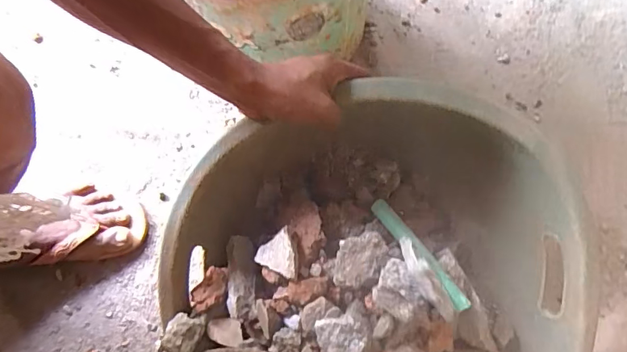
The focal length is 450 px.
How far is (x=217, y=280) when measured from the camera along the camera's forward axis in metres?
0.485

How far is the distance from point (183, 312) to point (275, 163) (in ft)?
0.620

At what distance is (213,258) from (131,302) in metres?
0.129

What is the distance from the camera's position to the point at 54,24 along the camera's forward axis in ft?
2.230

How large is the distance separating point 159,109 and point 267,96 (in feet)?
1.020

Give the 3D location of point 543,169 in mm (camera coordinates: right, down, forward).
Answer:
(223, -6, 436)

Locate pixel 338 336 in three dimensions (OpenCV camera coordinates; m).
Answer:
(0.023, 0.149, 0.416)

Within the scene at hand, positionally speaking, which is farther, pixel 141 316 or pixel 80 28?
pixel 80 28

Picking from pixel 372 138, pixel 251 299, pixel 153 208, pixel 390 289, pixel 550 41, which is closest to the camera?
pixel 390 289

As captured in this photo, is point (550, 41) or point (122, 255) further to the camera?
point (550, 41)

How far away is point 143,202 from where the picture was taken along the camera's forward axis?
59.6 centimetres

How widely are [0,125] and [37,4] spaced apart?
562 mm

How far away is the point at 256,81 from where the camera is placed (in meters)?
0.391

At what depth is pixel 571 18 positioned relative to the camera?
67.3 centimetres

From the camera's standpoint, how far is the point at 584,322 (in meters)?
0.449

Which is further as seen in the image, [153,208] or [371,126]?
[153,208]

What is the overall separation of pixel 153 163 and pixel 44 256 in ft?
0.566

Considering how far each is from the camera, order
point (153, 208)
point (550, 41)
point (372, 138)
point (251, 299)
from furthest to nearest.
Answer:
1. point (550, 41)
2. point (153, 208)
3. point (372, 138)
4. point (251, 299)

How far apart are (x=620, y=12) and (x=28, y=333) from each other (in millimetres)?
913

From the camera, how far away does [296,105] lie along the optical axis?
0.400 m

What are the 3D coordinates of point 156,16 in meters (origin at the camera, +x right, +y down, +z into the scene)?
(-0.126, -0.128, 0.360)

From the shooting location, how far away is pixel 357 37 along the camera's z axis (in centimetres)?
63.9

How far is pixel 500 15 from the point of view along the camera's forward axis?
684 mm
